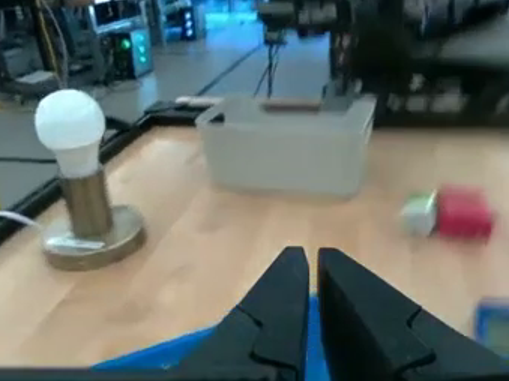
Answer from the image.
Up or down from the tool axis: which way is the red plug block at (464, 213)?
Down

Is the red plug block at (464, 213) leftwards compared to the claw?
Nope

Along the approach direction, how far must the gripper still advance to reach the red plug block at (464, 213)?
Approximately 0.316 meters

